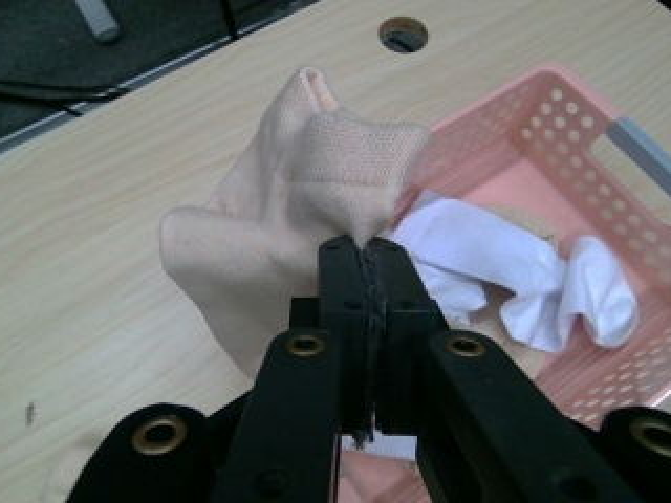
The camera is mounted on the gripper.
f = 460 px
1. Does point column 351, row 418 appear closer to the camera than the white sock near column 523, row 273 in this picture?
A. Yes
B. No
A.
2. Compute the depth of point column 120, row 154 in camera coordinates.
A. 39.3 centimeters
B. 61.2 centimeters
A.
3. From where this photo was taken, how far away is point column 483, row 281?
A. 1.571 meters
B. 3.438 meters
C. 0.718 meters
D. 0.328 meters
D.
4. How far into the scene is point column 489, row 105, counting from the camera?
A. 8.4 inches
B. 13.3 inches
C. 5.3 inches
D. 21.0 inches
B.
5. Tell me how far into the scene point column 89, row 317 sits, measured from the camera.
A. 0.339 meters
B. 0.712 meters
A.
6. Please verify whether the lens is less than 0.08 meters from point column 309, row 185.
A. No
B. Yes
A.
